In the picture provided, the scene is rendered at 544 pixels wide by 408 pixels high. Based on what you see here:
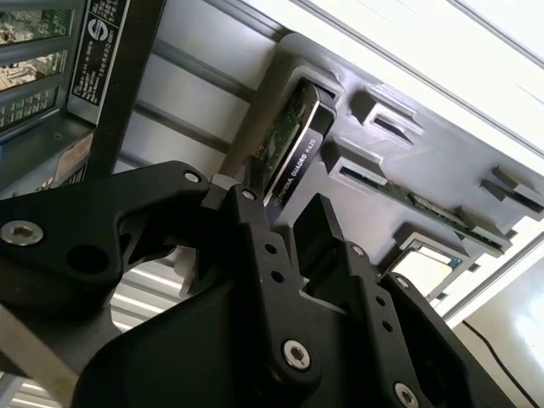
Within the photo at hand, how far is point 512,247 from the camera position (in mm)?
272

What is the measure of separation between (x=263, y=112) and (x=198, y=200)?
113 mm

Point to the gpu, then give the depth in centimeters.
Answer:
(293,140), 14.8 centimeters

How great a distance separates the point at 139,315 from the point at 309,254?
253 millimetres

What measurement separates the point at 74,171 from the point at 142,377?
0.591ft

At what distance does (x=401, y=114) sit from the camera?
0.195 m

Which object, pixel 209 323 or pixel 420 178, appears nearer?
pixel 209 323

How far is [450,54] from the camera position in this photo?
0.648 ft

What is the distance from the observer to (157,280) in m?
0.295

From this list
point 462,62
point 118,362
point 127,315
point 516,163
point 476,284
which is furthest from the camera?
point 127,315

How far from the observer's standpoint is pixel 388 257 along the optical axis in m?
0.267

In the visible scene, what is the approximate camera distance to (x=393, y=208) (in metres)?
0.246

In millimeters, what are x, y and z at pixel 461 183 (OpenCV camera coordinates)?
(135, -14, 235)

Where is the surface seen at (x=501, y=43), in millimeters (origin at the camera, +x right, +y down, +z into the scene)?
(135, -93, 195)

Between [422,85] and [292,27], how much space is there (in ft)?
0.287

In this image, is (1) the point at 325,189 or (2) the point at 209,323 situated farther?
(1) the point at 325,189

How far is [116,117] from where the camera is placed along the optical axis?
0.651 ft

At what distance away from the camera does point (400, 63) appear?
0.656 feet
